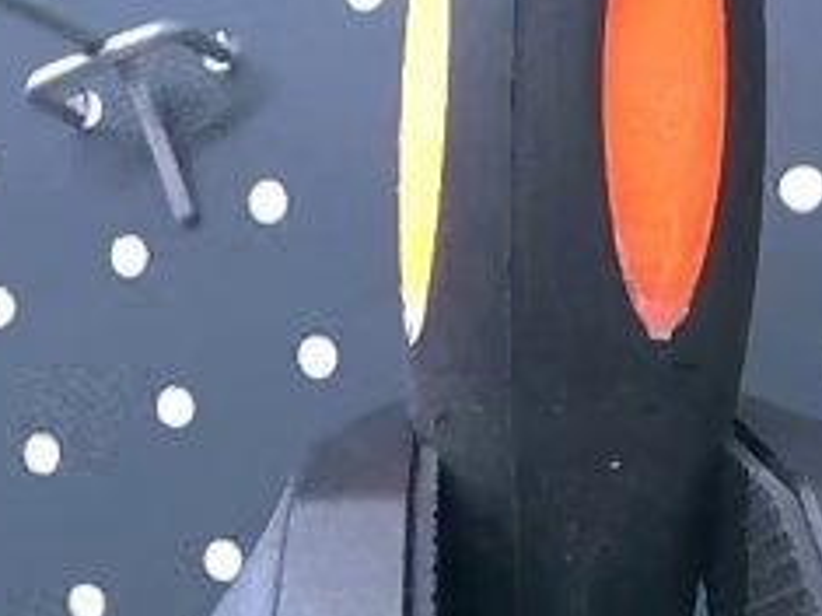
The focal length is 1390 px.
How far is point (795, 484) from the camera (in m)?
0.080
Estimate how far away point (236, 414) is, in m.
0.204
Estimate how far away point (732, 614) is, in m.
0.084
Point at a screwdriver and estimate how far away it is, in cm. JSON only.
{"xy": [582, 61], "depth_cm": 8.1}
